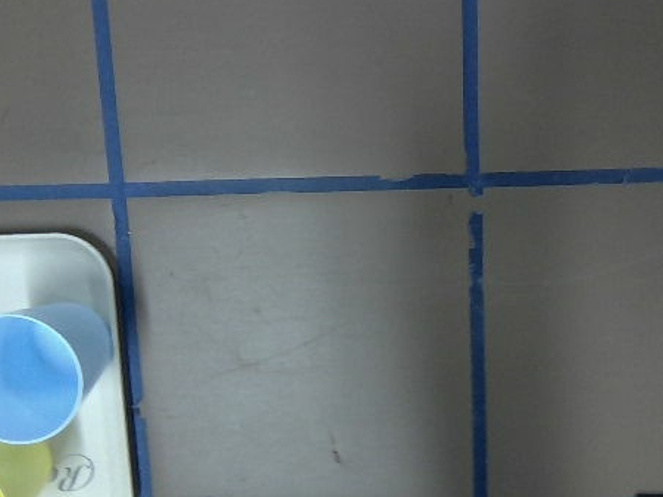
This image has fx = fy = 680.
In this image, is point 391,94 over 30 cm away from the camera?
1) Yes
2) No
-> 1) Yes
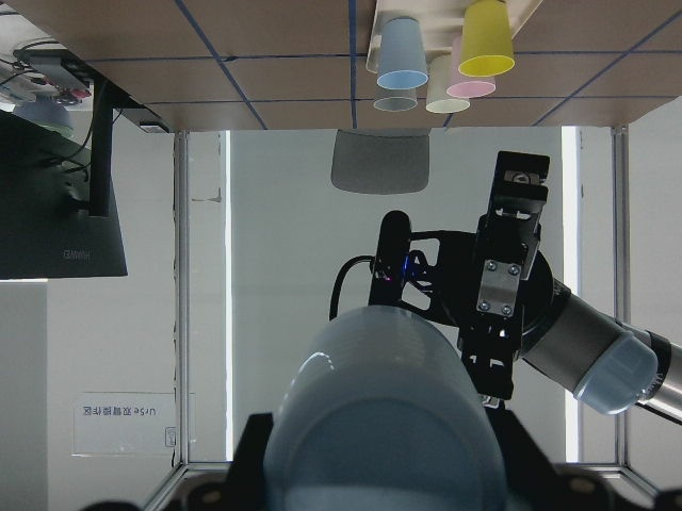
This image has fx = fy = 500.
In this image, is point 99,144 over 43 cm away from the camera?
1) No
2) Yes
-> 2) Yes
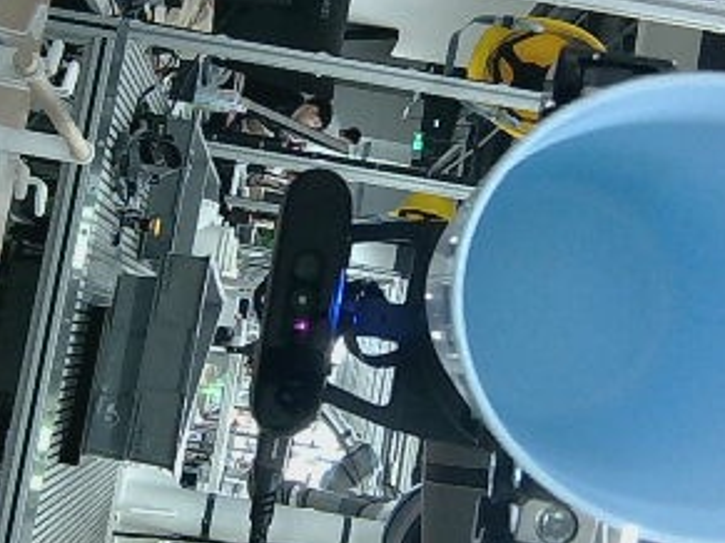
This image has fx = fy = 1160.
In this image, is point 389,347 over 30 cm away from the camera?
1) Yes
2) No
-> 1) Yes
